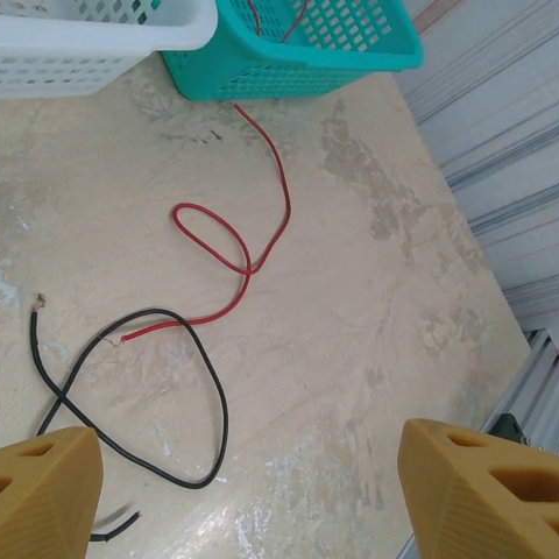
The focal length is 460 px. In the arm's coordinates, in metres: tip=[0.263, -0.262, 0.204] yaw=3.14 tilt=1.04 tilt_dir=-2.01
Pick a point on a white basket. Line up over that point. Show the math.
White basket: pixel (35, 47)
Going straight down, the gripper lands at: (31, 467)
Error right in the image ~ -0.054 m
Error up in the image ~ 0.161 m
Image right, in the arm's axes = (cos(yaw), sin(yaw)) = (cos(3.14), sin(3.14)) = (-1.000, 0.002)
Image up, in the arm's axes = (-sin(yaw), cos(yaw)) = (-0.002, -1.000)
Move = error right * image right + error up * image up = -0.054 * (-1.000, 0.002) + 0.161 * (-0.002, -1.000) = (0.054, -0.161) m
Target = tip + move = (0.263, -0.262) + (0.054, -0.161) = (0.317, -0.423) m
Distance to move = sqrt(0.054**2 + (-0.161)**2) = 0.170 m
Lined up before the move (within 0.02 m)? 0.170 >= 0.02, so no
